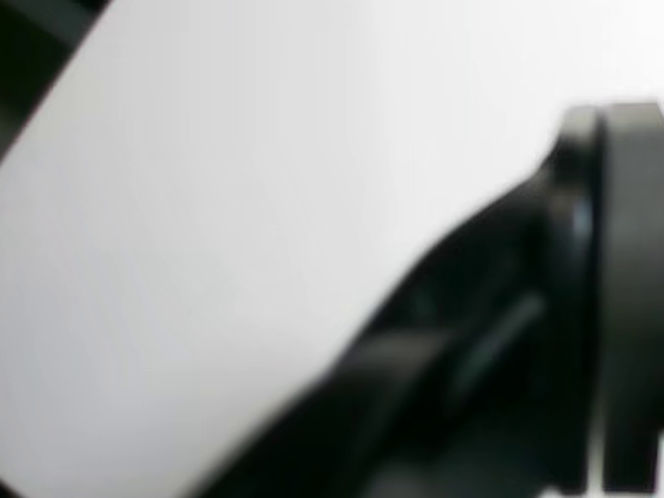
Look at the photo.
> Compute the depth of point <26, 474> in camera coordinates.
Around 0.273 m.
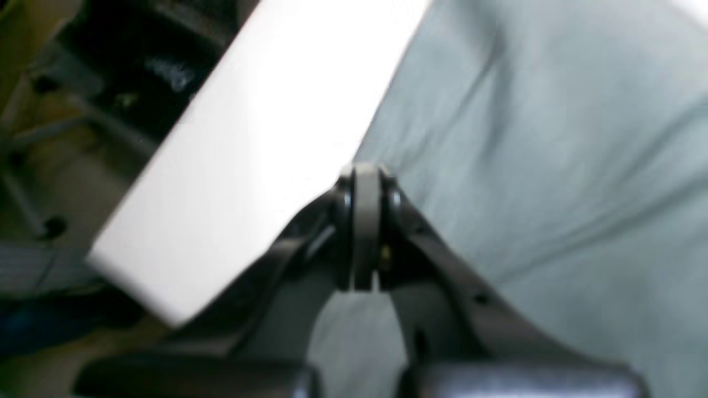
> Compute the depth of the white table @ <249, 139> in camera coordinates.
Around 0.271 m.
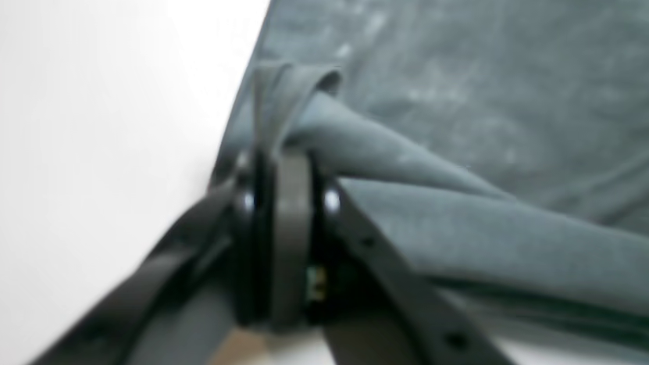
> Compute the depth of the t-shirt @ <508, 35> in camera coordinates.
Around 0.195 m.
